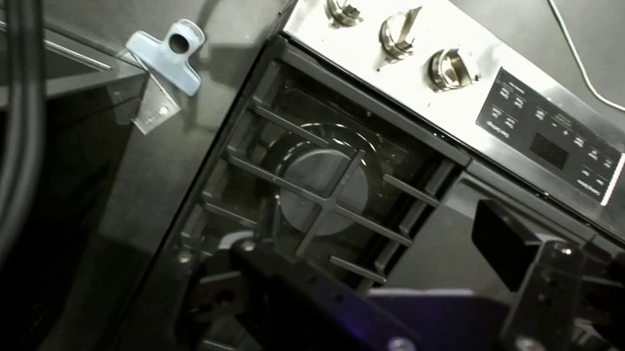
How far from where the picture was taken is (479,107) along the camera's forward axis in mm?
434

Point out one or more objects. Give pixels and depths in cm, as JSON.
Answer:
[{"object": "stove grate", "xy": [332, 202], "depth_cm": 40.9}, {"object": "pale clip", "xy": [166, 58], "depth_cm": 41.1}]

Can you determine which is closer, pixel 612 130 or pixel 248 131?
pixel 248 131

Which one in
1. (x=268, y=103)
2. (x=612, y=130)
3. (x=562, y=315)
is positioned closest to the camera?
(x=562, y=315)

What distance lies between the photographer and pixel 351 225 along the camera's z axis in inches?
19.93

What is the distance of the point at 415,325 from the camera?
0.084m

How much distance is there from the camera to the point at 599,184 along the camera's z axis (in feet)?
1.640

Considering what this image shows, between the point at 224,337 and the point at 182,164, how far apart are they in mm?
231

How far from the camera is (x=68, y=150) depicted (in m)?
0.271

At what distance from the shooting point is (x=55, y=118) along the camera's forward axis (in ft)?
0.749

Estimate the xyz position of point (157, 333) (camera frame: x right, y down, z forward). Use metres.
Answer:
(-0.035, 0.035, 0.080)

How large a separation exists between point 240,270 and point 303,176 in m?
0.319

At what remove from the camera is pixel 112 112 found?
0.342 meters

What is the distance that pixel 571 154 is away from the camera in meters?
0.482

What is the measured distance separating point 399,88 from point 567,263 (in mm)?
319

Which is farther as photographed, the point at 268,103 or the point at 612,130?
the point at 612,130

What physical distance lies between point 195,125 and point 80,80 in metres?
0.193

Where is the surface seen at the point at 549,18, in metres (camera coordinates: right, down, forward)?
(0.344, -0.230, 0.523)
